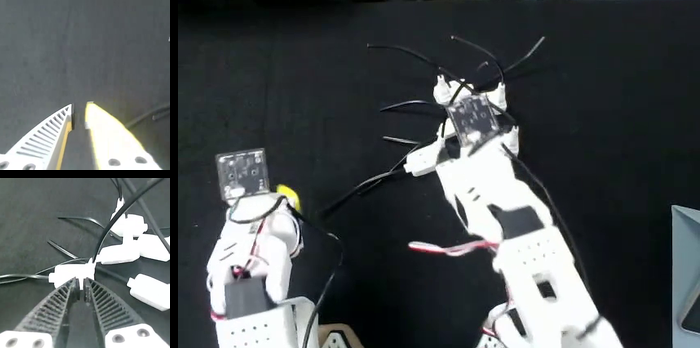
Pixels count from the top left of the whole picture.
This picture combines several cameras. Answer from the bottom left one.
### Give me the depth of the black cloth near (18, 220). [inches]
10

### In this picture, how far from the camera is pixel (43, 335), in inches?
3

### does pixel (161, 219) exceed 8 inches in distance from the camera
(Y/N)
Y

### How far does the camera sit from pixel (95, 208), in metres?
0.26

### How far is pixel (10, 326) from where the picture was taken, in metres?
0.19

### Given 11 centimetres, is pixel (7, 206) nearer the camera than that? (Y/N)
N

